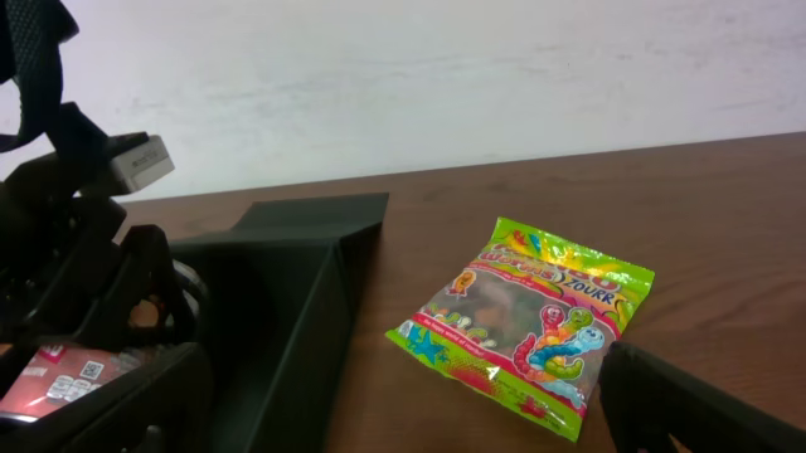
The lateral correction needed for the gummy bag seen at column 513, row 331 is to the right.
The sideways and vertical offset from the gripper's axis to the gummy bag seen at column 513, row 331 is 7.9 centimetres to the right and 11.7 centimetres down.
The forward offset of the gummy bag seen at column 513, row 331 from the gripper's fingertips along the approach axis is 15.9 centimetres.
